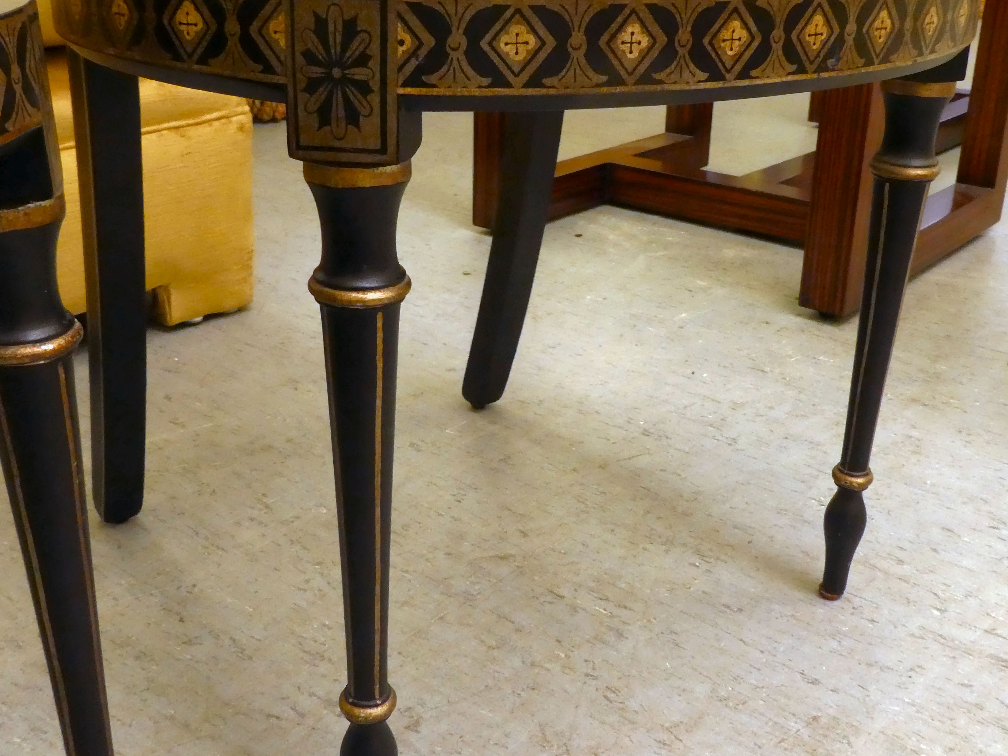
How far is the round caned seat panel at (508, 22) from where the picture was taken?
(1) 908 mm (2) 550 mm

1

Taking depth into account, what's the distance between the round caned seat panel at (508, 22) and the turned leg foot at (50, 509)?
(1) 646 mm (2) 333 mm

2

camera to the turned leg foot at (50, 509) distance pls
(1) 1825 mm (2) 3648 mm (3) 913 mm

3

